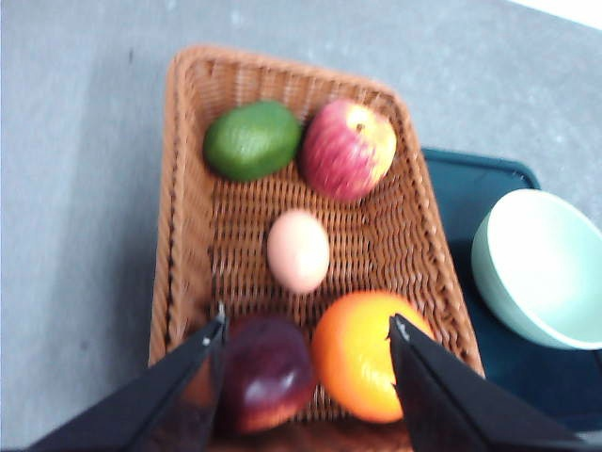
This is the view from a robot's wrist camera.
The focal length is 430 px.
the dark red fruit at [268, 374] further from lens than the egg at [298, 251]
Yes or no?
No.

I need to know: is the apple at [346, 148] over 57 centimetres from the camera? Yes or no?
No.

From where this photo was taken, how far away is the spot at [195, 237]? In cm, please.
About 27.5 centimetres.

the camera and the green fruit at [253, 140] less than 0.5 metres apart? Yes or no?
Yes.

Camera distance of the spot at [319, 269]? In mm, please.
About 290 millimetres.

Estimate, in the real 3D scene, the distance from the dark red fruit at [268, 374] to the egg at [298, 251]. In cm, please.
About 8.9 centimetres.

